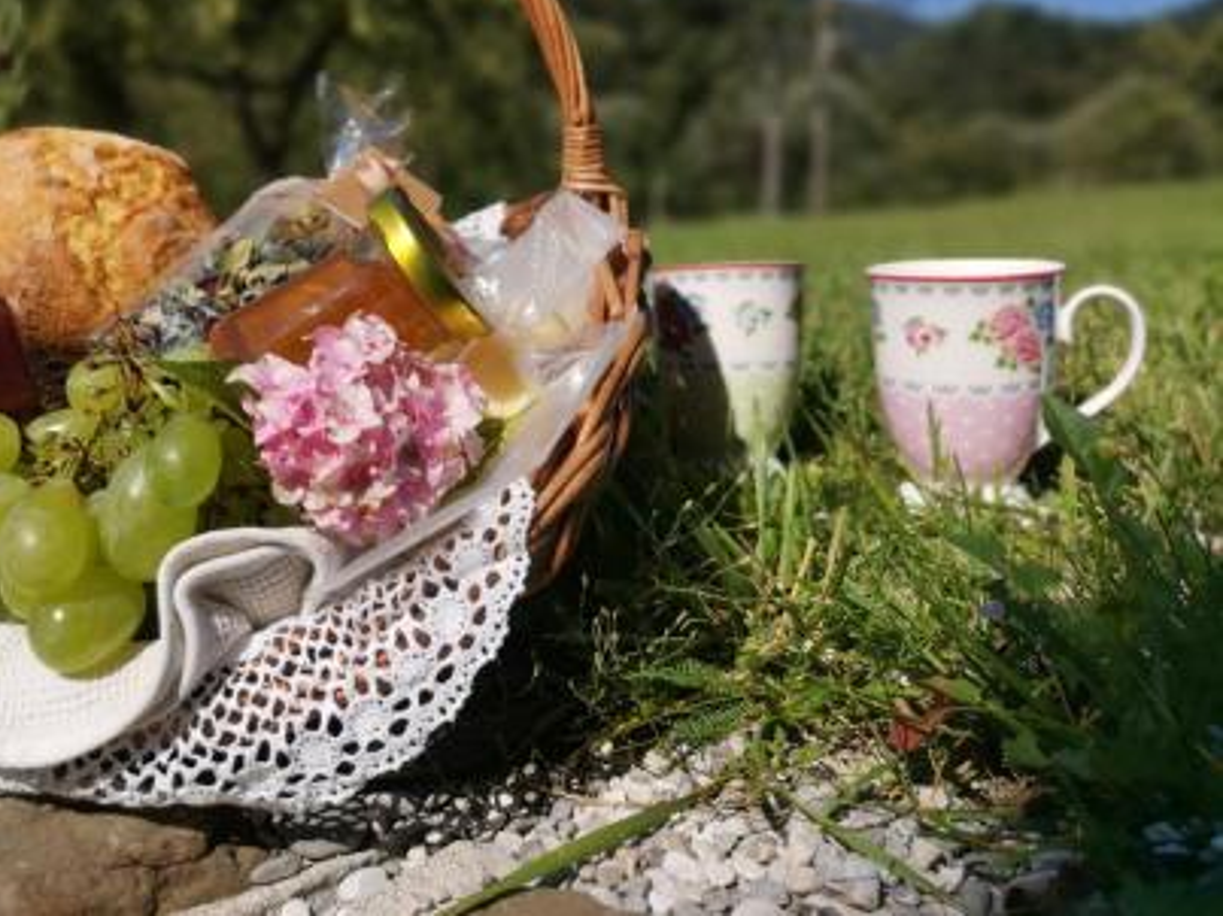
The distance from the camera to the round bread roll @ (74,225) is 853 mm.
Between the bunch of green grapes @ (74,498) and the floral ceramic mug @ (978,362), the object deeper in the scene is the floral ceramic mug.
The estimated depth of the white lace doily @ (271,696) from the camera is 585 mm.
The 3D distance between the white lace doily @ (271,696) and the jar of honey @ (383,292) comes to 176 mm.
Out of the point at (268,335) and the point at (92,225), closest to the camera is the point at (268,335).
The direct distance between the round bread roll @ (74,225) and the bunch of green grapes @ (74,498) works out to 265 mm.
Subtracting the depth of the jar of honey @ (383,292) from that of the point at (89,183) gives 178 mm.
